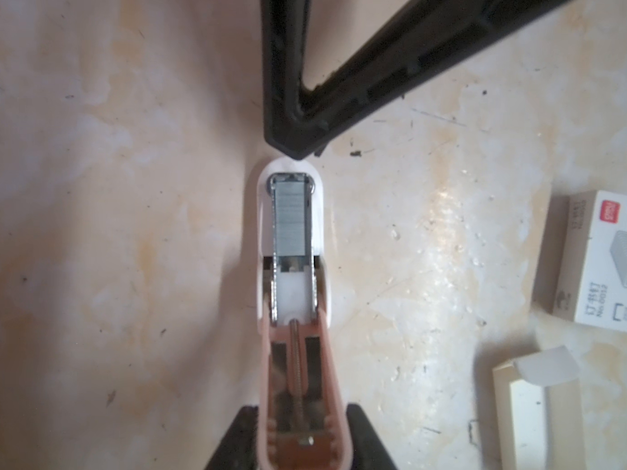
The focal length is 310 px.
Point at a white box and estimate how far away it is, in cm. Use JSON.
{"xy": [596, 259], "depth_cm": 13.1}
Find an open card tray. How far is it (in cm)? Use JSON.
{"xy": [535, 428], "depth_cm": 14.8}
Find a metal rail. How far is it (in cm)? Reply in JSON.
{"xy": [275, 240], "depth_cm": 11.7}
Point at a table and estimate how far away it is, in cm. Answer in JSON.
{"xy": [48, 217], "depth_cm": 12.5}
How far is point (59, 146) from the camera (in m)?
0.125
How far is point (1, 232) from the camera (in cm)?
12.4
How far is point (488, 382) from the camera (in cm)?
14.5
